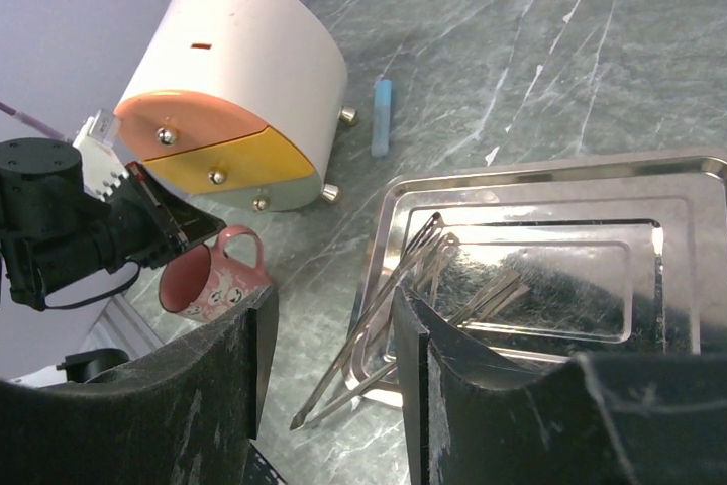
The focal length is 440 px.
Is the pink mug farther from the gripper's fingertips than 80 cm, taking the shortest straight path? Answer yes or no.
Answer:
No
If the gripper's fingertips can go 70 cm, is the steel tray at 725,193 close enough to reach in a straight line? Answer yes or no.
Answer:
Yes
